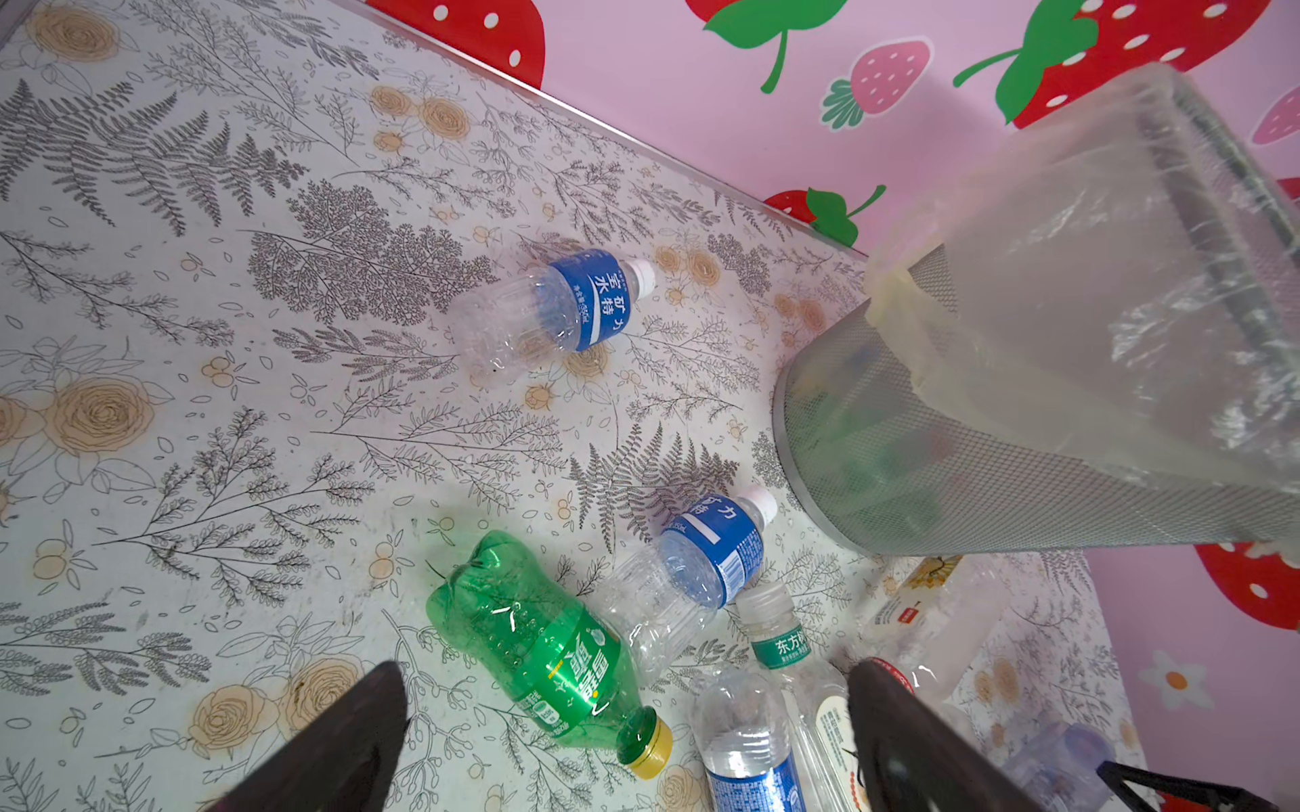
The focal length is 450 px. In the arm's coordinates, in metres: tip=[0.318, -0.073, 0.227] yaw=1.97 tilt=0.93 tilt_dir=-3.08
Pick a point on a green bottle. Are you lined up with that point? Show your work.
Green bottle: pixel (557, 658)
Where the gripper would land if it went straight down: (494, 655)
Offset right in the image: about 0.032 m
Offset up in the image: about -0.002 m
Image right, in the arm's axes = (cos(yaw), sin(yaw)) = (cos(1.97), sin(1.97)) = (-0.389, 0.921)
Image up, in the arm's axes = (-sin(yaw), cos(yaw)) = (-0.921, -0.389)
Move = offset right * image right + offset up * image up = 0.032 * (-0.389, 0.921) + (-0.002) * (-0.921, -0.389) = (-0.011, 0.030) m
Goal = tip + move = (0.318, -0.073) + (-0.011, 0.030) = (0.307, -0.043) m
Length of the move = sqrt((-0.011)^2 + 0.030^2) = 0.032 m
Lined up (within 0.02 m)? 0.032 >= 0.02, so no
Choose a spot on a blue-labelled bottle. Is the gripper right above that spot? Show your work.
Blue-labelled bottle: pixel (535, 317)
Where the gripper would land if it went straight down: (494, 655)
Offset right in the image: about 0.003 m
Offset up in the image: about 0.185 m
Image right, in the arm's axes = (cos(yaw), sin(yaw)) = (cos(1.97), sin(1.97)) = (-0.389, 0.921)
Image up, in the arm's axes = (-sin(yaw), cos(yaw)) = (-0.921, -0.389)
Move = offset right * image right + offset up * image up = 0.003 * (-0.389, 0.921) + 0.185 * (-0.921, -0.389) = (-0.172, -0.069) m
Goal = tip + move = (0.318, -0.073) + (-0.172, -0.069) = (0.146, -0.142) m
Length of the move = sqrt((-0.172)^2 + (-0.069)^2) = 0.185 m
Lined up (within 0.02 m)? 0.185 >= 0.02, so no
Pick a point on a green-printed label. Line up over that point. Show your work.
Green-printed label: pixel (778, 652)
Where the gripper would land if it went straight down: (494, 655)
Offset right in the image: about 0.201 m
Offset up in the image: about -0.005 m
Image right, in the arm's axes = (cos(yaw), sin(yaw)) = (cos(1.97), sin(1.97)) = (-0.389, 0.921)
Image up, in the arm's axes = (-sin(yaw), cos(yaw)) = (-0.921, -0.389)
Move = offset right * image right + offset up * image up = 0.201 * (-0.389, 0.921) + (-0.005) * (-0.921, -0.389) = (-0.074, 0.187) m
Goal = tip + move = (0.318, -0.073) + (-0.074, 0.187) = (0.244, 0.114) m
Length of the move = sqrt((-0.074)^2 + 0.187^2) = 0.201 m
Already lined up (within 0.02 m)? 0.201 >= 0.02, so no
